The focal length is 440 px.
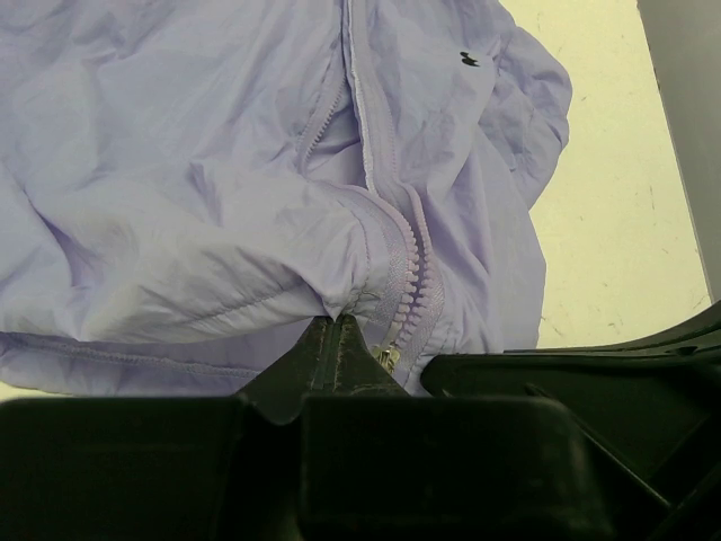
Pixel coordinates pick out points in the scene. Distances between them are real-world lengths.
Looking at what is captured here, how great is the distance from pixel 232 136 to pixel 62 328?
156mm

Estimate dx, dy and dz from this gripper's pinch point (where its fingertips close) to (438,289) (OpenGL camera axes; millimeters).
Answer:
(39, 11, -20)

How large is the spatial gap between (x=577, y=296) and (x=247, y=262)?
34.0 cm

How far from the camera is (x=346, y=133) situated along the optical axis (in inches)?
12.83

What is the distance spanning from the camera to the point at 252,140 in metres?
0.286

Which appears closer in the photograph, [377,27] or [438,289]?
[438,289]

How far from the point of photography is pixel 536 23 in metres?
0.454

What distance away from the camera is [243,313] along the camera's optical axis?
0.166 m

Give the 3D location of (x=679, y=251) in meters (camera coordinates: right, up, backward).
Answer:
(0.344, 0.024, -0.458)

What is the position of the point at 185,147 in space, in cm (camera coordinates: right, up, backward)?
(-10.1, 7.7, -26.7)

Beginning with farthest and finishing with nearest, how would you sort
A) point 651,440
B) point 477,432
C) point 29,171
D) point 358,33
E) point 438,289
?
point 358,33 → point 29,171 → point 438,289 → point 651,440 → point 477,432

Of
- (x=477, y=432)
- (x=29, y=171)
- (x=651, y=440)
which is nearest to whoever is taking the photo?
(x=477, y=432)

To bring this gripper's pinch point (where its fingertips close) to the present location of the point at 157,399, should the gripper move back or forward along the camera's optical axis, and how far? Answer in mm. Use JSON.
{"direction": "back", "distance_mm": 114}

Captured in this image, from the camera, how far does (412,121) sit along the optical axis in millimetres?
305

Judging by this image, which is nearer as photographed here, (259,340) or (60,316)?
(60,316)

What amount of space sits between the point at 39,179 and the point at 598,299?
43.3cm

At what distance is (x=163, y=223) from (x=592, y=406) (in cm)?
17.1

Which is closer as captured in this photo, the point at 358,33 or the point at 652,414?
the point at 652,414

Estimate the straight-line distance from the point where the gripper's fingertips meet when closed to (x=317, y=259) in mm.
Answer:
23

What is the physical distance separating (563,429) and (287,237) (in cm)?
13.6

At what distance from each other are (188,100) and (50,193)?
0.108 m

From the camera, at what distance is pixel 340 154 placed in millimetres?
322

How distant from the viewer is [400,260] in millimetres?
158

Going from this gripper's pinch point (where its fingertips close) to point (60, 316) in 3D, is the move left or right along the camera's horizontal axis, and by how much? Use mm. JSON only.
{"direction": "left", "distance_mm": 113}

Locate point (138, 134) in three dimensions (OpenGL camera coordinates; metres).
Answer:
(-0.130, 0.085, -0.266)

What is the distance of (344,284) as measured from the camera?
14.4 centimetres

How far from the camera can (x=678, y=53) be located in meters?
0.545
